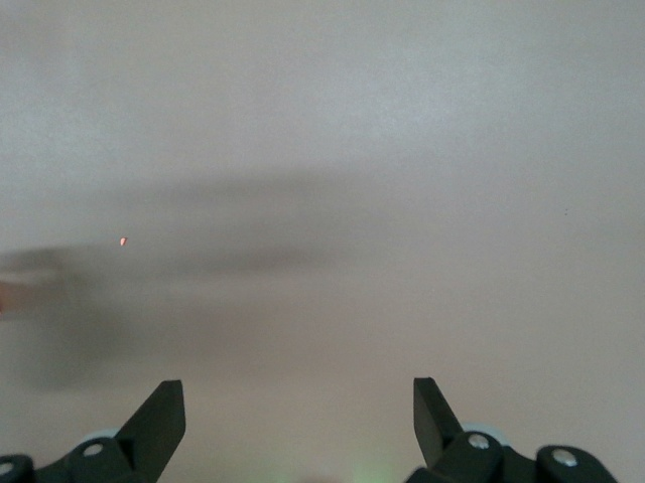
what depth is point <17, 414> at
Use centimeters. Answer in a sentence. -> Seen from the camera, point <17, 414> lies at a depth of 68.6 cm.
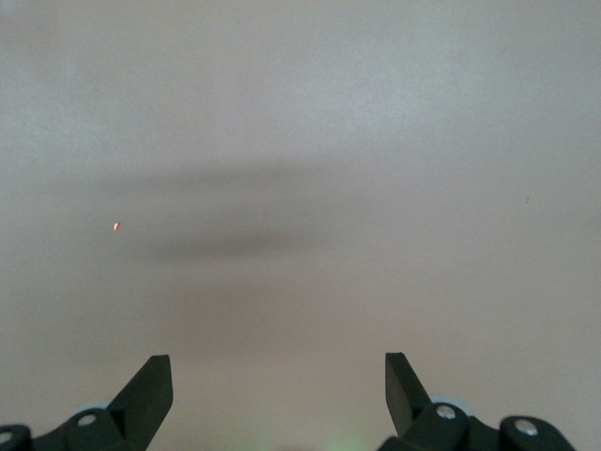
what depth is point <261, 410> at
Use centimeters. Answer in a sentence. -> Seen from the camera, point <261, 410> lies at a depth of 67.9 cm.
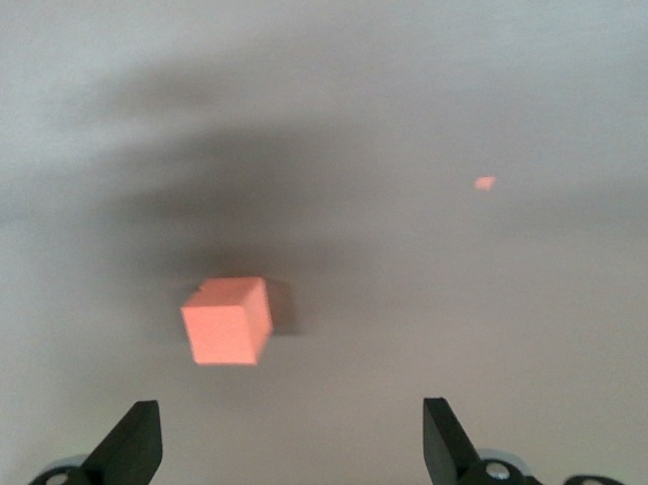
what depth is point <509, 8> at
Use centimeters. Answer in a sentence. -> Seen from the camera, point <509, 8> lies at a depth of 33.5 cm.
